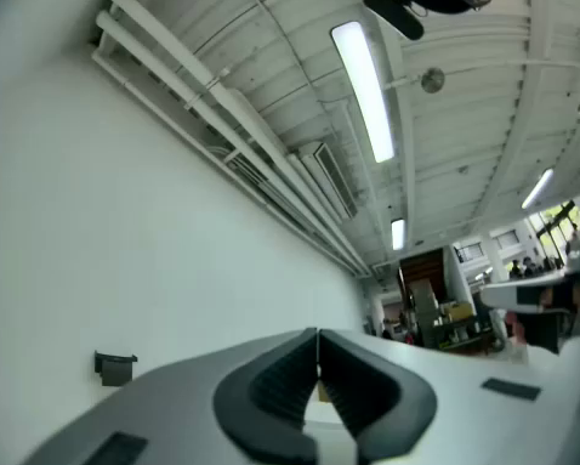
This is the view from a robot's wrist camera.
Relative to the camera, the spot at (380, 124) sits at a depth of 126 centimetres.
Of the spot at (324, 94) and the spot at (369, 355), the one nearer the lens is the spot at (369, 355).
Seen from the camera, the spot at (323, 86) lies at a depth of 128 centimetres.
A straight line from the spot at (380, 124) to the spot at (317, 95) would be 58 centimetres long.
In this image, the depth of the spot at (363, 204) is roughly 264 centimetres.
A string stretched from the spot at (403, 152) to the spot at (369, 355) would measure 213 centimetres.
Comparing how far the spot at (317, 95) and the spot at (403, 152) are from the camera, the farther is the spot at (403, 152).
